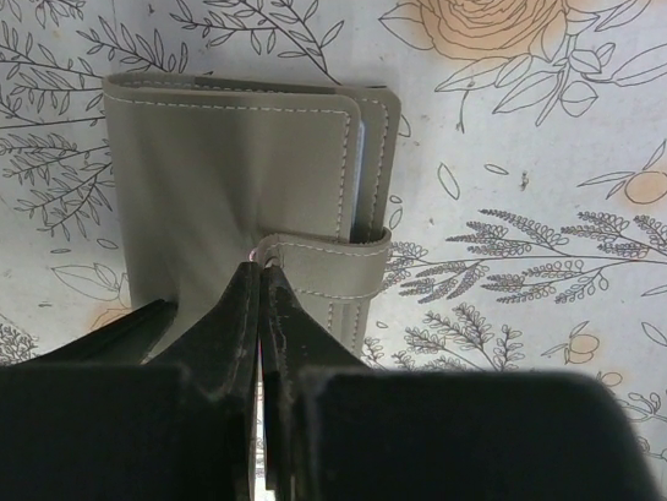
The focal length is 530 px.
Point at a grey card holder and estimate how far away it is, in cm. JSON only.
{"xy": [253, 161], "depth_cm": 14.9}
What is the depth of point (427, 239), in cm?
16.8
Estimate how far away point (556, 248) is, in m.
0.164
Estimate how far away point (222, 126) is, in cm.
14.5
